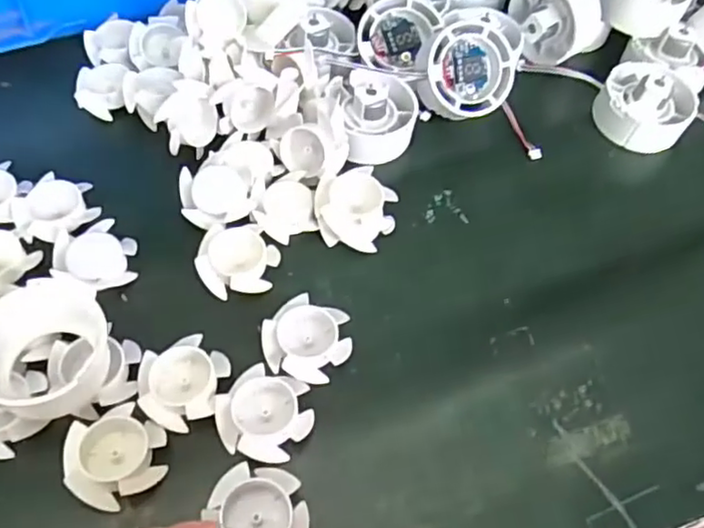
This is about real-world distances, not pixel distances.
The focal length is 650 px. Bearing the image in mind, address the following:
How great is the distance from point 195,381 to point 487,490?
13.6cm

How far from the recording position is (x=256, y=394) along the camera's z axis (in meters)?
0.286

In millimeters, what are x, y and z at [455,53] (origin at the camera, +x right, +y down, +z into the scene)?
(60, -123, 382)

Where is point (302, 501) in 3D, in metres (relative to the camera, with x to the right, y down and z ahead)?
(-0.021, 0.099, 0.272)

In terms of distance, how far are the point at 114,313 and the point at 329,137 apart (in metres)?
0.141

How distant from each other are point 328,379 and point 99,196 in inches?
6.40

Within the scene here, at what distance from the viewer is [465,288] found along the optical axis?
0.339 metres

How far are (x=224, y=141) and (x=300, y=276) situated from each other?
0.316 feet

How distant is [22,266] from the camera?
31.9cm

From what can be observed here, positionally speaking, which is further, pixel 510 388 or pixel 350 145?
pixel 350 145

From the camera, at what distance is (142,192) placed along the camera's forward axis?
1.153 ft

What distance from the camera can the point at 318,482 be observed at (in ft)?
0.912

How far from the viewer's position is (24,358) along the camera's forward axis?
285 millimetres

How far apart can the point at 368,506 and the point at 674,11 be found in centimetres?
36.5

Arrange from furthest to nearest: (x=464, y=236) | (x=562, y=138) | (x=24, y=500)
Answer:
(x=562, y=138) > (x=464, y=236) > (x=24, y=500)

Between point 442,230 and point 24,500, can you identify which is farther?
point 442,230

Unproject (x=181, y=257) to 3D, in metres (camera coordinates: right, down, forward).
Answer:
(-0.087, -0.003, 0.330)

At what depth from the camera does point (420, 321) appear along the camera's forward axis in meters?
0.326

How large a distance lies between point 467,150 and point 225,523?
9.75 inches

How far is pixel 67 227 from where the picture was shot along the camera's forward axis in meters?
0.328

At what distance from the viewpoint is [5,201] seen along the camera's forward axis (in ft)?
1.085

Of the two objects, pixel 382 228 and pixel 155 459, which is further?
pixel 382 228

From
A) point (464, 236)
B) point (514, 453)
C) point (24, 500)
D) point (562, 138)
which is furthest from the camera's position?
point (562, 138)
